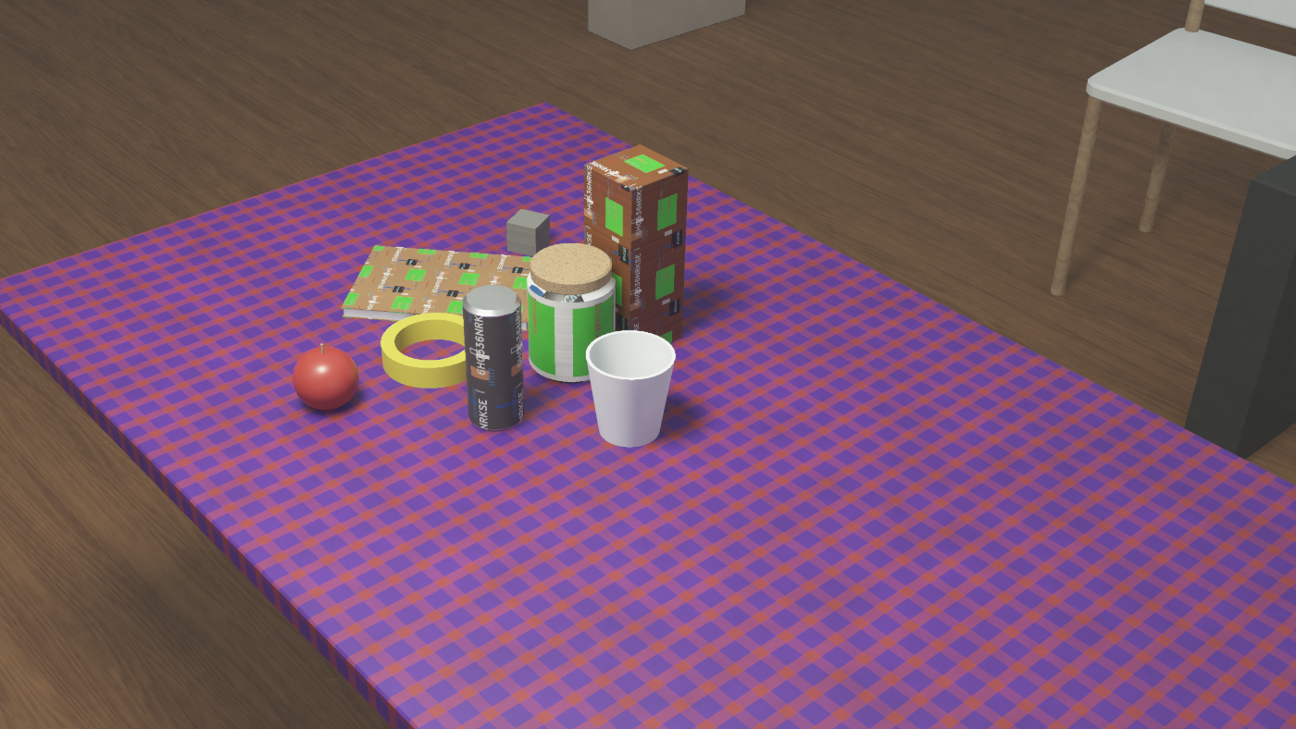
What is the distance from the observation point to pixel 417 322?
1.532m

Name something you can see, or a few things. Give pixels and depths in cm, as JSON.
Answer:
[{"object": "jar", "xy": [568, 308], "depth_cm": 143.2}]

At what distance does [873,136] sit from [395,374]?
2.414 meters

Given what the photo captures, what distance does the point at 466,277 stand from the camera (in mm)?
1632

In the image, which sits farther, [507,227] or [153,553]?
[153,553]

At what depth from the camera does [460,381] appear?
4.866 feet

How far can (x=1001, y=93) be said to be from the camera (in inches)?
154.33

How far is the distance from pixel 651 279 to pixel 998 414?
36.3 cm

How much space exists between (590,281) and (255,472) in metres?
0.355

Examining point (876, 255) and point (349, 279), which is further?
point (876, 255)

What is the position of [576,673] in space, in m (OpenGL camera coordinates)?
(-0.055, -0.238, -1.158)

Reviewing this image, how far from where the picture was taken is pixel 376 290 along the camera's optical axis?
63.13 inches

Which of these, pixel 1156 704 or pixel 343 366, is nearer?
pixel 1156 704

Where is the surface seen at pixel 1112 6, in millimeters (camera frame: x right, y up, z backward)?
(1386, 1071, -4486)

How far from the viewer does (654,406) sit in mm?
1378

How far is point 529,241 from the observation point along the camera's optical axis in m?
1.688

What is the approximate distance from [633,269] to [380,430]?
0.288 m

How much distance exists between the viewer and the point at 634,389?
135.2 centimetres
